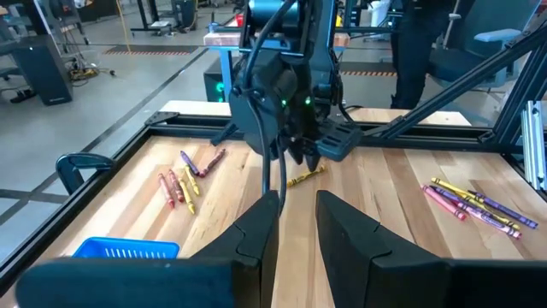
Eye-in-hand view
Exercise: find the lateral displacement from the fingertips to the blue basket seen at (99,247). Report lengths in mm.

Taken left-right from the claw, the blue basket seen at (99,247) is located 214 millimetres to the left.

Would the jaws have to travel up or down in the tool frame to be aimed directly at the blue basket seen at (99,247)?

In gripper coordinates, the vertical direction toward the blue basket seen at (99,247) is down.

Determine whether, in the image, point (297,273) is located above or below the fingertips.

Point (297,273) appears below the fingertips in the image.

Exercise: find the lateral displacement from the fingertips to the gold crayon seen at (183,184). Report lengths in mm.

Taken left-right from the claw, the gold crayon seen at (183,184) is located 169 millimetres to the left.

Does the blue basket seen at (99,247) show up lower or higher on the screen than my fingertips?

In the picture, the blue basket seen at (99,247) appears lower than the fingertips.

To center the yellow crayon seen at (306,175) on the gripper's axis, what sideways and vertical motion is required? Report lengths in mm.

To line the gripper up with the yellow crayon seen at (306,175) in its own frame, it should move 44 millimetres to the right and 144 millimetres down.

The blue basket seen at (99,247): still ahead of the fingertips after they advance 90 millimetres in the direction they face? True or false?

true

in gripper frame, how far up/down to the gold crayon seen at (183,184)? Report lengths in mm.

The up/down offset of the gold crayon seen at (183,184) from the tool axis, in the end effector's frame, is 152 millimetres down.

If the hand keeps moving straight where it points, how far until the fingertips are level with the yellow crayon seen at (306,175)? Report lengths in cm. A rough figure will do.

To be level with the yellow crayon seen at (306,175), the gripper must still advance 35 centimetres.

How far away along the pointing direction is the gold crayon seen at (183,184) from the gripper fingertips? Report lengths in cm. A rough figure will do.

The fingertips would draw even with the gold crayon seen at (183,184) after a forward move of 33 centimetres.

